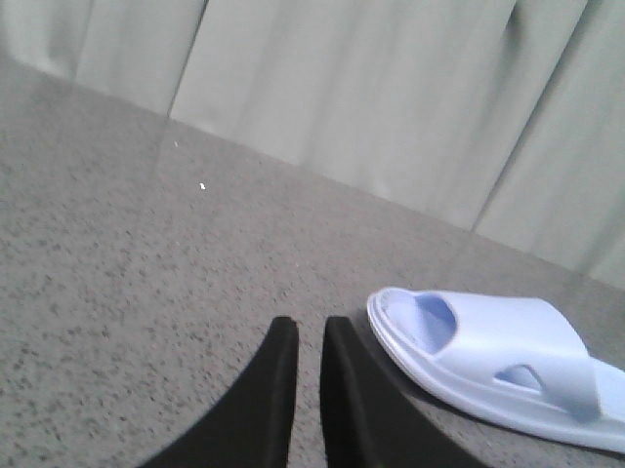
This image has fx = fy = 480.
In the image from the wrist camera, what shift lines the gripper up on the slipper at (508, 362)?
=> 11.3cm to the right and 10.4cm down to line up with the slipper at (508, 362).
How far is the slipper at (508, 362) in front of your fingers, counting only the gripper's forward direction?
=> Around 13.0cm to go.
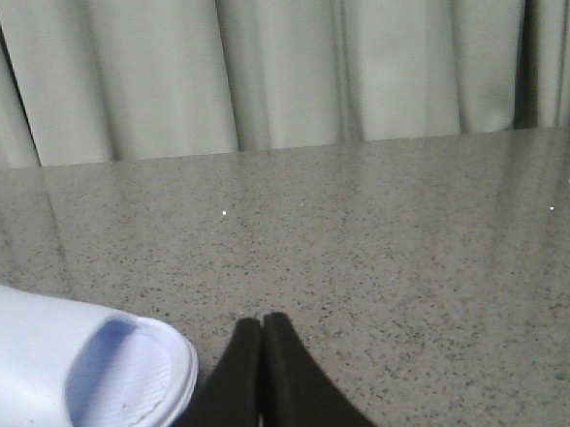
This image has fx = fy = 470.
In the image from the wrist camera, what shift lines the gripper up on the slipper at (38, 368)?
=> 9.3cm to the left and 5.5cm down to line up with the slipper at (38, 368).
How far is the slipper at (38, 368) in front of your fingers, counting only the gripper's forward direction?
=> Around 6.7cm to go.
